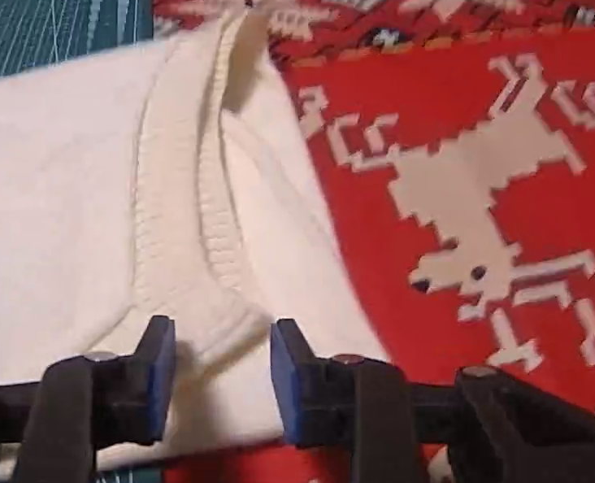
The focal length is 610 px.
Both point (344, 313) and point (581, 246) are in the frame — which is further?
point (581, 246)

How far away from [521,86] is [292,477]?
20.7cm

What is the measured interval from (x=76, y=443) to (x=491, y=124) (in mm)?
231

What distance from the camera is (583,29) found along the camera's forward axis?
30.0 centimetres

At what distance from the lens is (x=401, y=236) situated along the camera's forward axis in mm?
219

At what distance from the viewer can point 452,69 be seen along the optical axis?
0.282m

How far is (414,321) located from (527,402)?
0.114 meters

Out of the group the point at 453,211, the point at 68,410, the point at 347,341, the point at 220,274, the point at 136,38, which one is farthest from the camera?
the point at 136,38

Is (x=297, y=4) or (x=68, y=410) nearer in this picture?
(x=68, y=410)

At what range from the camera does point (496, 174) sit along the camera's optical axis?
0.235 metres

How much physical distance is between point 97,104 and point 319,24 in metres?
0.133

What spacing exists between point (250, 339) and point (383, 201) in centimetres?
8.2

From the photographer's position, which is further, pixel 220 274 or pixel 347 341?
pixel 220 274

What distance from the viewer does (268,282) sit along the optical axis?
7.69 inches

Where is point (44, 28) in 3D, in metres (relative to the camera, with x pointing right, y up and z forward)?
(-0.158, 0.133, 0.339)

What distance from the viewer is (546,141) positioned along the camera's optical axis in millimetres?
246

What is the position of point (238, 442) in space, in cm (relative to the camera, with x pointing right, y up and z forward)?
(-1.6, -5.7, 16.5)

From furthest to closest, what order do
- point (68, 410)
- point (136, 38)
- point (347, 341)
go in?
point (136, 38)
point (347, 341)
point (68, 410)

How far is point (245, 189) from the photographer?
22.2 centimetres

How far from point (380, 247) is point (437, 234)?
22mm

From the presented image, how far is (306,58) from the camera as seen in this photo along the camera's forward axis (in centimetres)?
29.5

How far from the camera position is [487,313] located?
19.5 cm

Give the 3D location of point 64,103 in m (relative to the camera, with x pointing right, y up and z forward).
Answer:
(-0.105, 0.062, 0.253)
